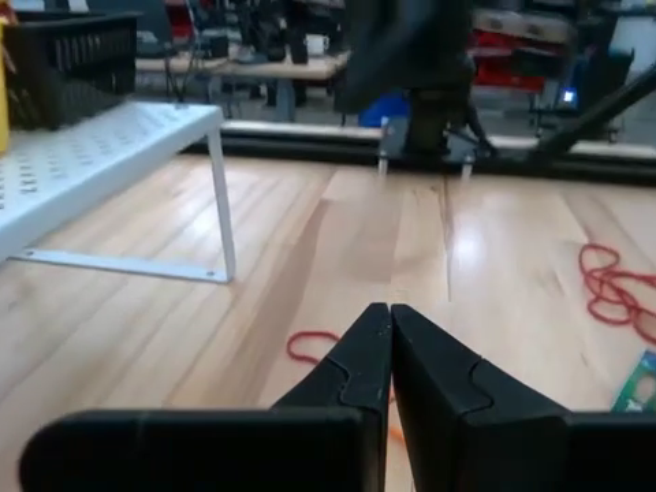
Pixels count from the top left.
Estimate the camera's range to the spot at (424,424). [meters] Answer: 0.073 meters
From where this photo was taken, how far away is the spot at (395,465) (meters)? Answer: 0.220 meters
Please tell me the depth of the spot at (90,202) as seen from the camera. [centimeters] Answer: 19.6 centimeters
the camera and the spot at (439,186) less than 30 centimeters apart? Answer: no
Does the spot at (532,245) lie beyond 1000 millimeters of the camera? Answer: no
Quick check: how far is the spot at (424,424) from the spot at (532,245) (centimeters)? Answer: 38.2 centimeters
